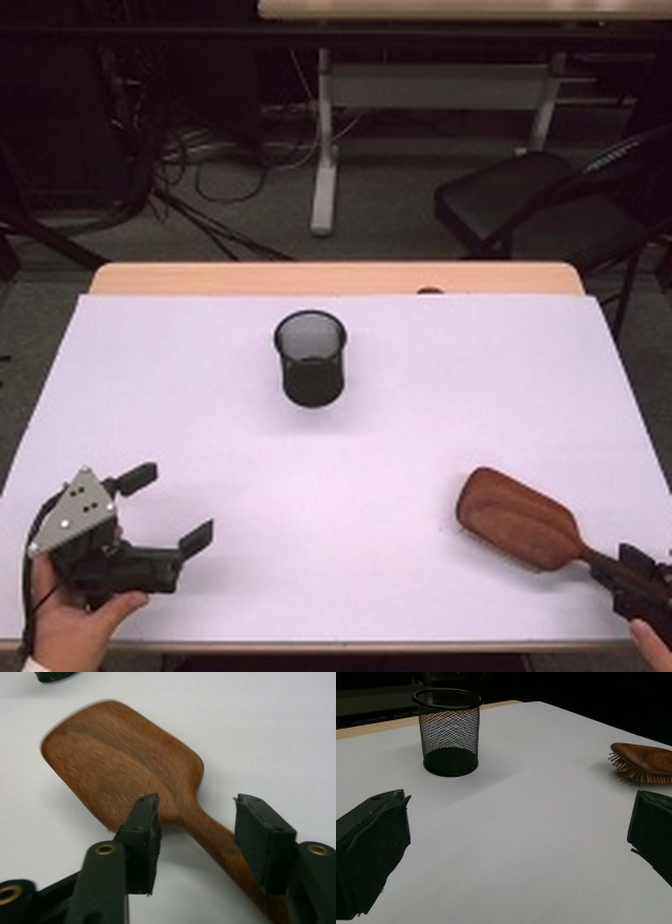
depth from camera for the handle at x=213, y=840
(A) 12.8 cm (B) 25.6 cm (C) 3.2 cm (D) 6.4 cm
A
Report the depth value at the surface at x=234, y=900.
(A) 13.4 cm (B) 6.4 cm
A
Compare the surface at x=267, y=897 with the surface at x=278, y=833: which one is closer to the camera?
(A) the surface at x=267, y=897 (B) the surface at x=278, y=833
B
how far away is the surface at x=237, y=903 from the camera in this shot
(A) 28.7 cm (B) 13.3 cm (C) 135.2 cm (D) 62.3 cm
B
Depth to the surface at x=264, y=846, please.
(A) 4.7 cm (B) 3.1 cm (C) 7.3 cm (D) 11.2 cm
C
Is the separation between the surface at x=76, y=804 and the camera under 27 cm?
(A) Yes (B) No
A
